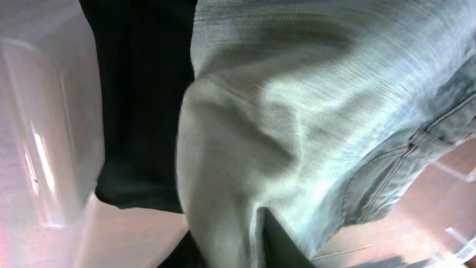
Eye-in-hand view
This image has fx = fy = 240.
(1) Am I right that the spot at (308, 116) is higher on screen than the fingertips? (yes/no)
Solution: yes
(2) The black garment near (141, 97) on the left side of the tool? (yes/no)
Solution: yes
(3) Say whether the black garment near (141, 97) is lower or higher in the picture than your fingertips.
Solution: higher
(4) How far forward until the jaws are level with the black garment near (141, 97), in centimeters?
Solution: 10.4 cm
